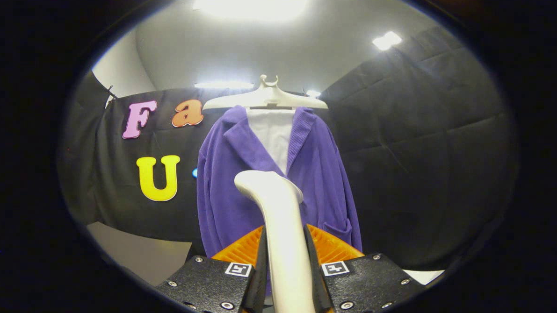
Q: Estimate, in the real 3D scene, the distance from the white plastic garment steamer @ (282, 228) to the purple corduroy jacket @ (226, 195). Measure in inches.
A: 9.0 inches
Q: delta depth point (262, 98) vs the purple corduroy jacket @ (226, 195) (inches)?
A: 4.3 inches
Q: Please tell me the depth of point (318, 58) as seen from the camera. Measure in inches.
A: 76.8 inches
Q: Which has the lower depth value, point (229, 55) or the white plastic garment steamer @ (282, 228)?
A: The white plastic garment steamer @ (282, 228)
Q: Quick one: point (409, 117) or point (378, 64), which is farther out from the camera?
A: Point (378, 64)
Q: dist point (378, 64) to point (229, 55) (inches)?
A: 81.8 inches
